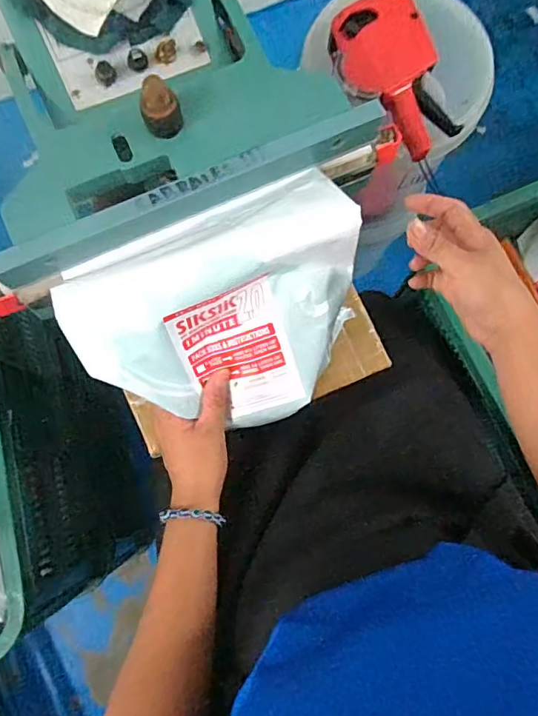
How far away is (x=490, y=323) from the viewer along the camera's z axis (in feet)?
1.259

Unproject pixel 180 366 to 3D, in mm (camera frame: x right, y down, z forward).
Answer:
(-75, 7, 425)

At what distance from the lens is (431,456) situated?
48.5cm

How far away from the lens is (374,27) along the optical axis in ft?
2.105

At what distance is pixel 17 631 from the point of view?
0.490 meters

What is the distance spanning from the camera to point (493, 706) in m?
0.231

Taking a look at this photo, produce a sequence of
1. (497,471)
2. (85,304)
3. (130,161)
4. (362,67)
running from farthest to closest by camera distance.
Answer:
(362,67)
(497,471)
(130,161)
(85,304)

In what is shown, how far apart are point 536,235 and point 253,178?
44.6 centimetres

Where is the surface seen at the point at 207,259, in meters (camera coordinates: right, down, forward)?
(-0.048, -0.078, 0.395)

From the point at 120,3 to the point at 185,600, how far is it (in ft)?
1.639

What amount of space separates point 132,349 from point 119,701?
25.2cm

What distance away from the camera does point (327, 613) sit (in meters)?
0.318

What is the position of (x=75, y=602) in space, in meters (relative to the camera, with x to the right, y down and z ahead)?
(-0.422, 0.534, 1.086)

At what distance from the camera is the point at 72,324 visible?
0.376 meters

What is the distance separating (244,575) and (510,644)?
0.233 metres

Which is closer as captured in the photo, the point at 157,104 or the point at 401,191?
the point at 157,104

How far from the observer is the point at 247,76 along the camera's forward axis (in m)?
0.447

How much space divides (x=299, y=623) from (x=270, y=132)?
0.395 meters

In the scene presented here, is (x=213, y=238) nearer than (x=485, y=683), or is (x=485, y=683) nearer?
(x=485, y=683)

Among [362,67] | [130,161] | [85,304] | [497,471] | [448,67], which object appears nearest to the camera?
[85,304]

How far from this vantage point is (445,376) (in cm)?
58.5

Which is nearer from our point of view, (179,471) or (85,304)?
(85,304)

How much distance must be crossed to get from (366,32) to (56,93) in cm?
41.0
